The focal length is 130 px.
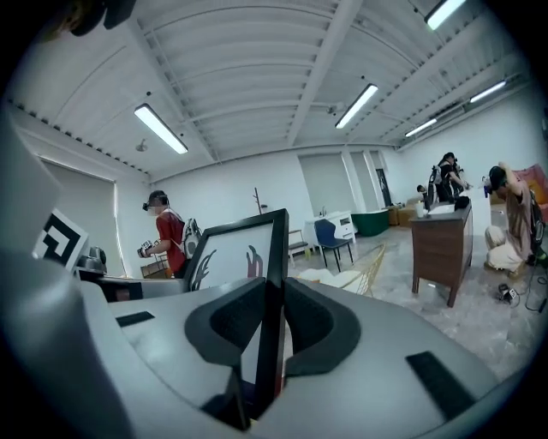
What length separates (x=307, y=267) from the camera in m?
2.24

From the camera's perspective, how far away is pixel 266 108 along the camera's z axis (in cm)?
186.7

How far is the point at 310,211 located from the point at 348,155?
2.19 meters

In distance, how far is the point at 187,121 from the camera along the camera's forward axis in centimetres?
138.8

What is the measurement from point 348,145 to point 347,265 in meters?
3.53

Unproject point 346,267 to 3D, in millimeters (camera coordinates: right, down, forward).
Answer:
(1097, 872, 1810)

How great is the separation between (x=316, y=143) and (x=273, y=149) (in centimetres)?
118.4

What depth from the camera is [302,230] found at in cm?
309.2

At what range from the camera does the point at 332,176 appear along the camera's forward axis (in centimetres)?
340.5

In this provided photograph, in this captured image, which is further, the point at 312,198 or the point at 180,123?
the point at 312,198

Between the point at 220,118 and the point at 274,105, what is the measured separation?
936mm

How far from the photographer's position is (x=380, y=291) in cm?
104.2

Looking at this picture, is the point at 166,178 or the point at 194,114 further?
the point at 166,178

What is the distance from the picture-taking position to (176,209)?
2756mm

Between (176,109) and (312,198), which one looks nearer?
(176,109)

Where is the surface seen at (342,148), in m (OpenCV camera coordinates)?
(1.977, -1.940, 3.455)

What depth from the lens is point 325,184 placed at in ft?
10.98
